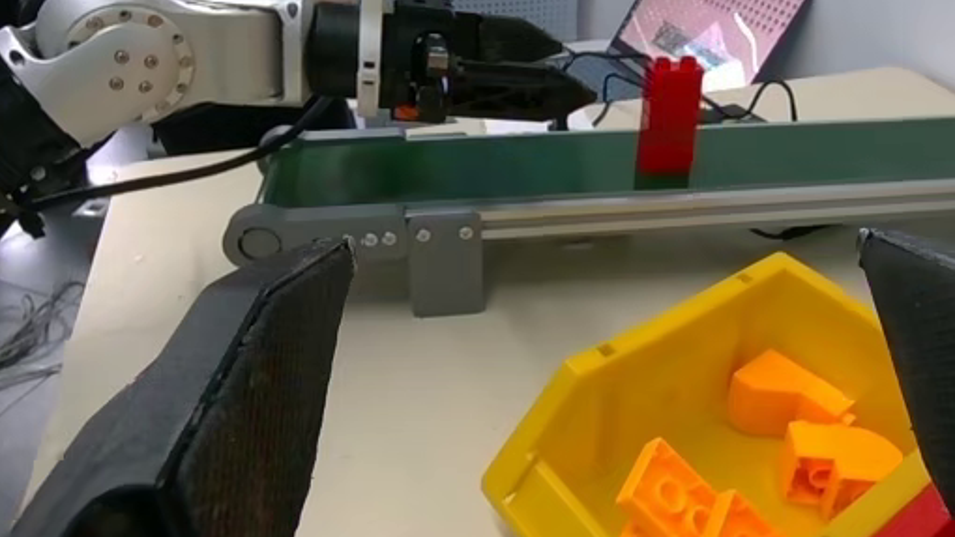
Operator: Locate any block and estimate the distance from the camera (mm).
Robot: (667, 118), 427 mm
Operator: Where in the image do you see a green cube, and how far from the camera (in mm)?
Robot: green cube not found
